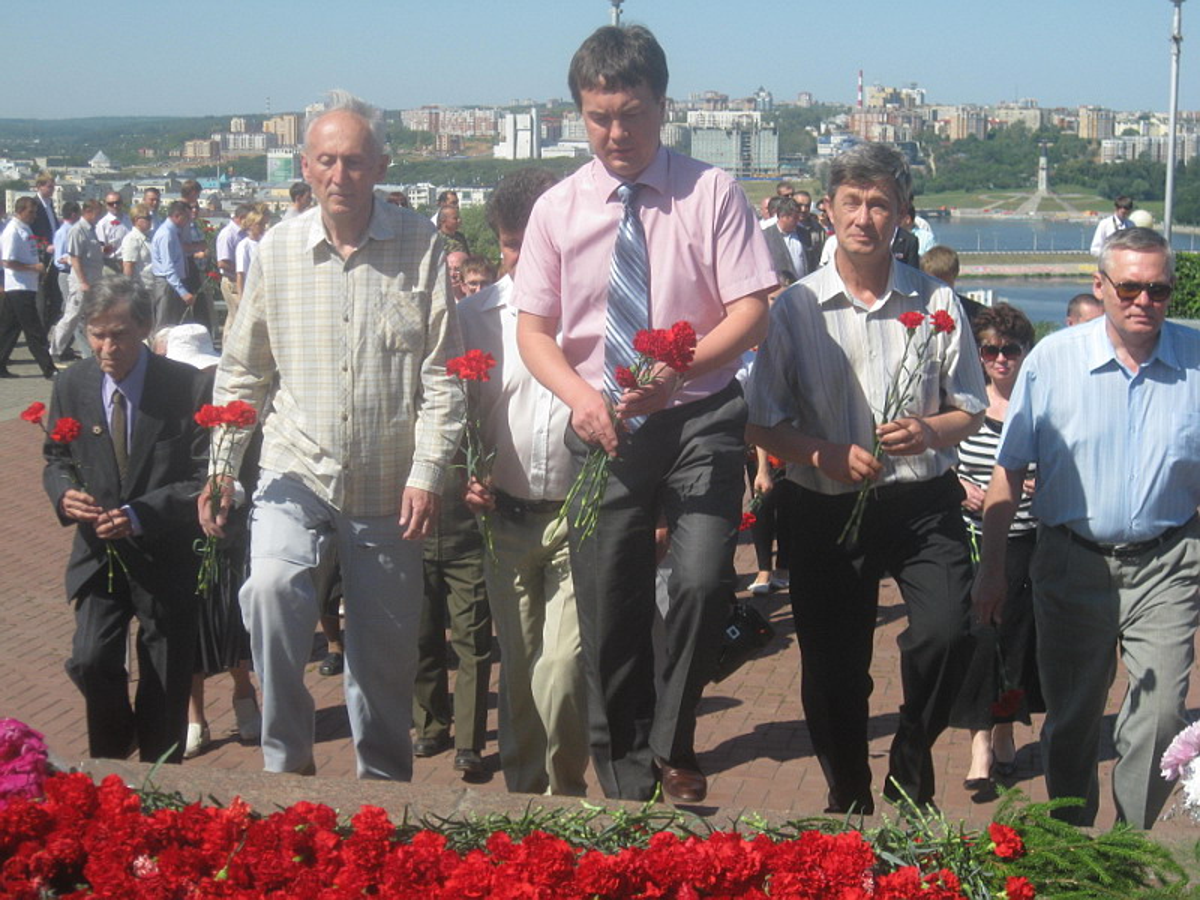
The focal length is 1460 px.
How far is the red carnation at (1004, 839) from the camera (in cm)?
309.8
